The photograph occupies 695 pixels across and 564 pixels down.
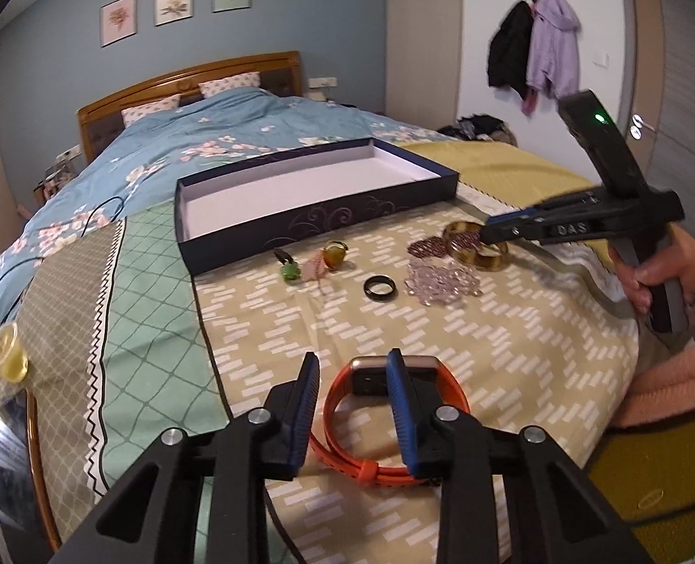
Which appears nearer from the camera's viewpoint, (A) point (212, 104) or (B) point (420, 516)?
(B) point (420, 516)

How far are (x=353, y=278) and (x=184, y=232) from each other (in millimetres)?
168

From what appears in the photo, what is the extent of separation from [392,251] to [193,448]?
0.206m

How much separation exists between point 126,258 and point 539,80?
1.848m

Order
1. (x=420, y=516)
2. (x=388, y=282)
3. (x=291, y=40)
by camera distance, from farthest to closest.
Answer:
(x=291, y=40), (x=388, y=282), (x=420, y=516)

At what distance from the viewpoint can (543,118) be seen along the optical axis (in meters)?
1.253

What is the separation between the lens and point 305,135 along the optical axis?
3.229 feet

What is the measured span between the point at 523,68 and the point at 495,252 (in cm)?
168.0

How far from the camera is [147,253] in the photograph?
0.812 ft

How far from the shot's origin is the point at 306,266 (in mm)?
217

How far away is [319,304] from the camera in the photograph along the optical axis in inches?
7.67

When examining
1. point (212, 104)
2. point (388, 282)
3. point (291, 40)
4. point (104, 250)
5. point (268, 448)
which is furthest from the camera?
point (291, 40)

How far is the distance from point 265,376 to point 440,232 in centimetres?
20.0

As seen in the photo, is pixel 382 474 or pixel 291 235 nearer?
pixel 382 474

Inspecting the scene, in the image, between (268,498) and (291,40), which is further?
(291,40)

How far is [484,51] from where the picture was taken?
1356 mm

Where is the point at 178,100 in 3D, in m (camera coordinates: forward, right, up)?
(1.548, -1.206, 1.299)

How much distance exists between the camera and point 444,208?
0.304m

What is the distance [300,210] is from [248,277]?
2.75 inches

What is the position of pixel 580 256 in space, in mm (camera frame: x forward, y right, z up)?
(226, 232, 26)

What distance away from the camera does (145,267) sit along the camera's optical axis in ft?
0.750

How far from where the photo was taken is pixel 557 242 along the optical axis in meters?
0.165

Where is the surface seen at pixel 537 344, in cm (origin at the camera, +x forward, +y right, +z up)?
(16.0, 12.3, -4.0)
